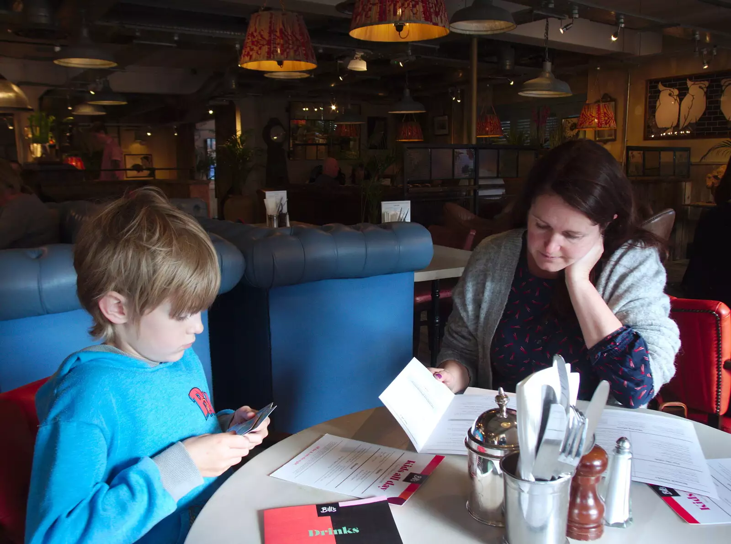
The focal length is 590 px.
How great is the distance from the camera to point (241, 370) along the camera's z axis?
9.34ft

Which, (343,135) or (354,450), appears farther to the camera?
(343,135)

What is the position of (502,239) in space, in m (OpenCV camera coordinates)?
(0.42, -0.10, 1.81)

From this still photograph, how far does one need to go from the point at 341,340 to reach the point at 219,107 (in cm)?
1326

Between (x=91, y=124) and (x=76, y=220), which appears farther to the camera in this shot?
(x=91, y=124)

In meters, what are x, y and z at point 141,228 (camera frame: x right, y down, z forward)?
(-0.38, -0.07, 1.00)

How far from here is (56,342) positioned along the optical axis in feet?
6.37

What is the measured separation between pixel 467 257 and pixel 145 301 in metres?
2.59

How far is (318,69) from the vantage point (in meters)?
9.70

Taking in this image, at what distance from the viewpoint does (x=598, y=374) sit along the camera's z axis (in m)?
1.43

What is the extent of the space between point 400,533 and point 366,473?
7.4 inches

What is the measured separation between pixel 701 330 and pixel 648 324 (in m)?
0.32

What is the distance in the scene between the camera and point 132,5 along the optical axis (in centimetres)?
670

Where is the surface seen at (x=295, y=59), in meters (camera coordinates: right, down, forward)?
(-0.40, -1.21, 3.32)

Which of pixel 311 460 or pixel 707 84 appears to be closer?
pixel 311 460

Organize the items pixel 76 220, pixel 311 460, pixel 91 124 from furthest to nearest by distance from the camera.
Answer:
pixel 91 124 → pixel 76 220 → pixel 311 460

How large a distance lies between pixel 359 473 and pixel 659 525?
1.58ft

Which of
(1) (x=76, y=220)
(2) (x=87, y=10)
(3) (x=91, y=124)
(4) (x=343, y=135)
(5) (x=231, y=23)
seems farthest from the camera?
(3) (x=91, y=124)

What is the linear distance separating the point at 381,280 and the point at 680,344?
1.43m

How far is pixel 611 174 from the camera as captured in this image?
5.00 ft

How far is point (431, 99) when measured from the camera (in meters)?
14.2

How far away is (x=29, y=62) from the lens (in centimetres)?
1189

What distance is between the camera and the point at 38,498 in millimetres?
854
